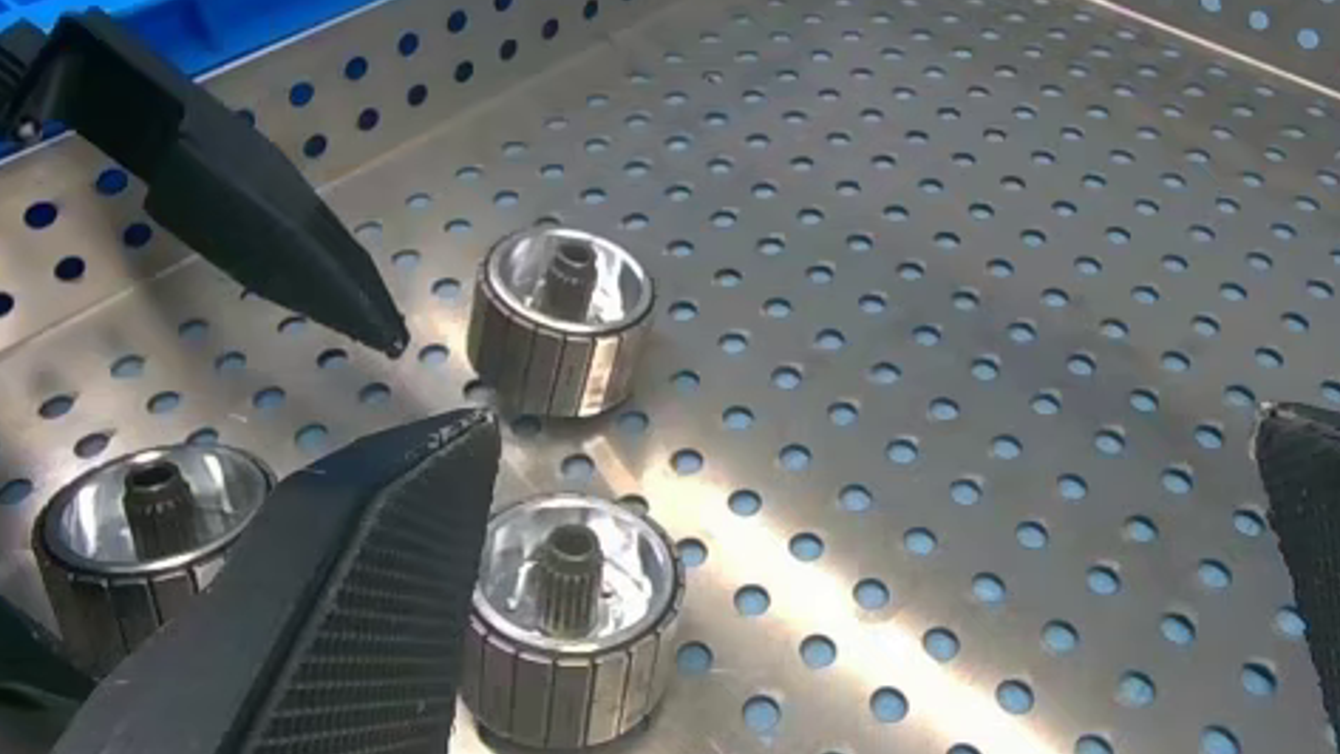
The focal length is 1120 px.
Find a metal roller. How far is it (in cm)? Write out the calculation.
Position in the image: (562, 301)
Opposite edges: (543, 416), (576, 229)
Span in the image = sqrt((576 - 543)^2 + (416 - 229)^2) = 190 px
Real span ≈ 4.3 cm
Depth = focal length * real span / span in the image = 1120 * 4.3 / 190 = 25.3 cm
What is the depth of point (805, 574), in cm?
22.6
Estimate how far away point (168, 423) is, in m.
0.24
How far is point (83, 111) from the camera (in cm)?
20.2
